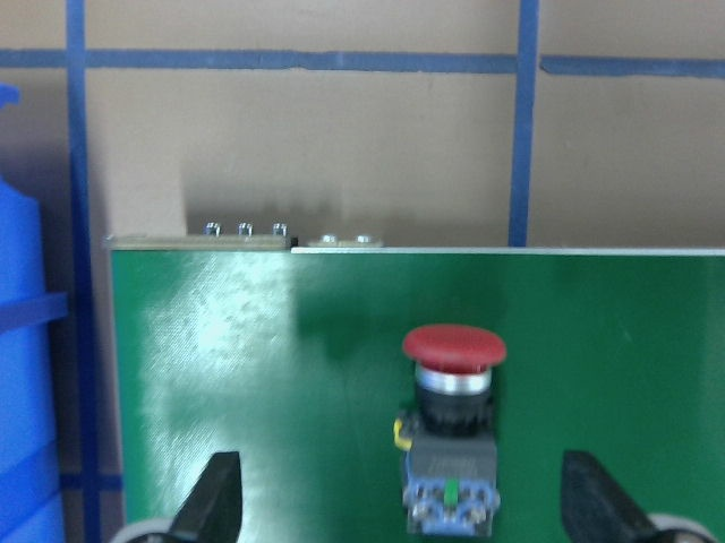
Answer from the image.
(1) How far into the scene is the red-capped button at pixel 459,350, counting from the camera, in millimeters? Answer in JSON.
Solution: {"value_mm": 213}
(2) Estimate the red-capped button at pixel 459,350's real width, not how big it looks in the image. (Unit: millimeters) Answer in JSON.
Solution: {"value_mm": 21}
